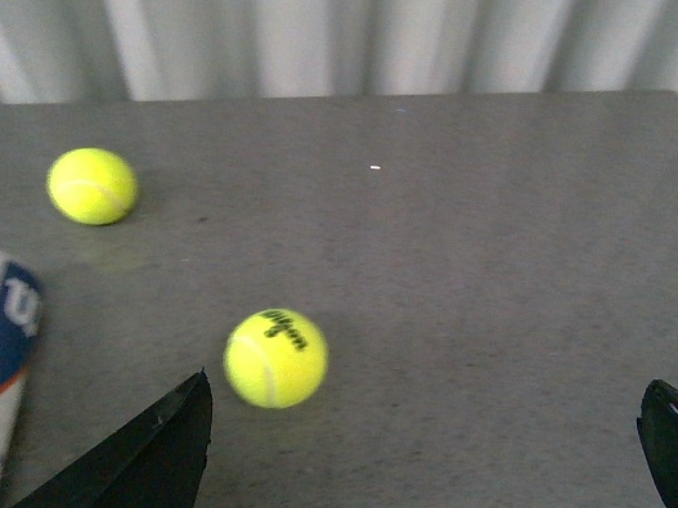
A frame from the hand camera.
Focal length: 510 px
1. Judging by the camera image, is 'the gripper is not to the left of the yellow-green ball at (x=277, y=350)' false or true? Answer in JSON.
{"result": "true"}
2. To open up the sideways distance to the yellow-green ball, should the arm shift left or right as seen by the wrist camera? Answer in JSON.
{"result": "right"}
